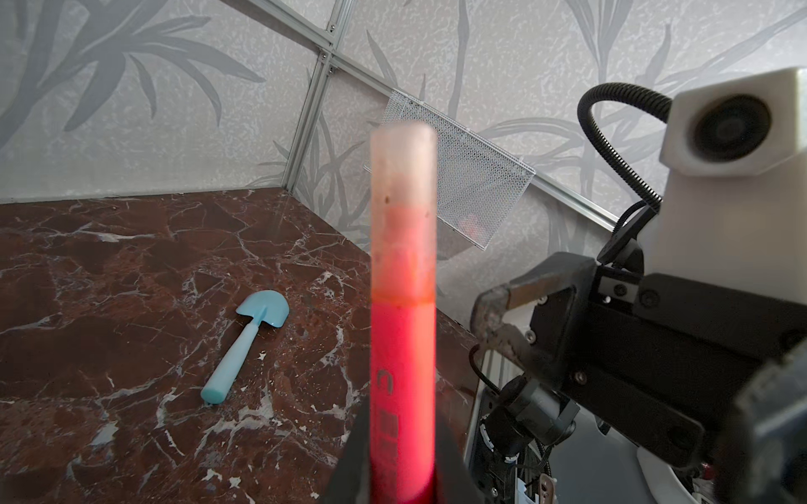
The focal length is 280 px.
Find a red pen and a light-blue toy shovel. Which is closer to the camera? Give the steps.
Red pen: at (399, 384), depth ≈ 5.8 cm
Light-blue toy shovel: at (265, 305), depth ≈ 44.4 cm
Compare the depths: 5.8 < 44.4
Closer to the camera: red pen
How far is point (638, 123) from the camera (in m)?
0.563
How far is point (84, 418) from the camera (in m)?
0.265
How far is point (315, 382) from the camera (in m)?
0.404
